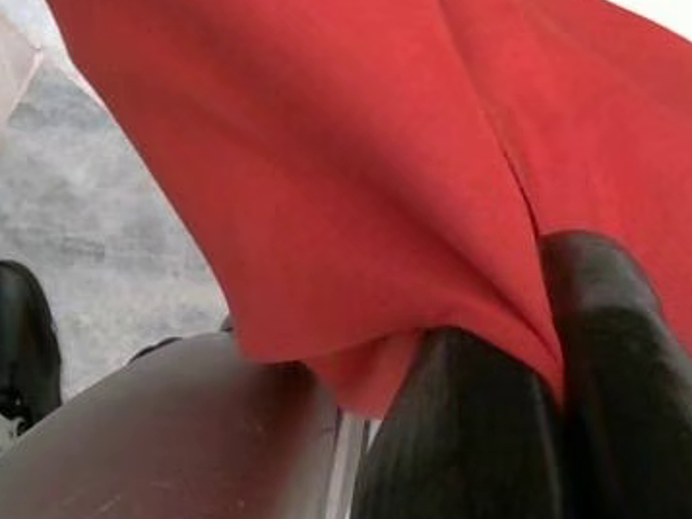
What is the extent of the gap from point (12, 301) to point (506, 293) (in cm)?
64.6

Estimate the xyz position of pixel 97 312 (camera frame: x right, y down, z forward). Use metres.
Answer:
(-0.206, 0.044, 0.671)

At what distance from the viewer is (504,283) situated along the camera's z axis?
2.87 inches

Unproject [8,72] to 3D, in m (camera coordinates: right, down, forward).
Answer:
(-0.282, -0.157, 0.671)

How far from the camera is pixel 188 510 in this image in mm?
128

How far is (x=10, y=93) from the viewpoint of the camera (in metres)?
0.672

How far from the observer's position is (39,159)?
2.203ft

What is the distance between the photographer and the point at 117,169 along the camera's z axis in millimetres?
664

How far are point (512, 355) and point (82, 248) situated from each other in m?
0.646

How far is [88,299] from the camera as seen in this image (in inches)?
26.43

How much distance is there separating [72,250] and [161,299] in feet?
0.282

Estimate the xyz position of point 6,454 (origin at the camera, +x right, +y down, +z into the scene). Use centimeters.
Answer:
(-5.9, 3.4, 14.2)

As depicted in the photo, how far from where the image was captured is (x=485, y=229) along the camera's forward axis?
7.5cm

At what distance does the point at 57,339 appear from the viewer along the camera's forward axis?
2.212 ft

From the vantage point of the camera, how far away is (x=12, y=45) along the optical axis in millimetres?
670
